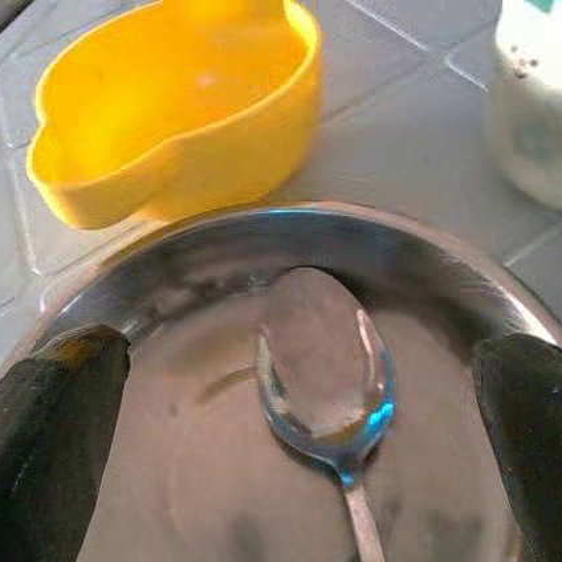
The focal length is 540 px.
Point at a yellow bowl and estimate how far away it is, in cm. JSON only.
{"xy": [178, 112], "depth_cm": 23.7}
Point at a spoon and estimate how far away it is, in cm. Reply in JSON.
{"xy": [325, 370], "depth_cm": 15.9}
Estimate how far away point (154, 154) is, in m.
0.16
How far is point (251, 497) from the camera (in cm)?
14.6
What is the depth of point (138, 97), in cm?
22.9
